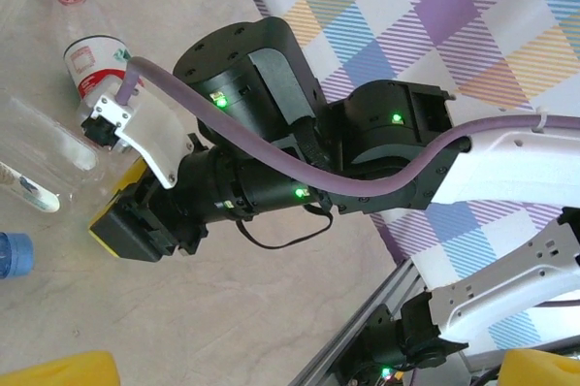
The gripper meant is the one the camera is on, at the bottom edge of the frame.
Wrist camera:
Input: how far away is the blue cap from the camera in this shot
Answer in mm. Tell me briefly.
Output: 260 millimeters.
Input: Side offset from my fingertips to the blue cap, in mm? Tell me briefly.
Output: 195 millimeters to the left.
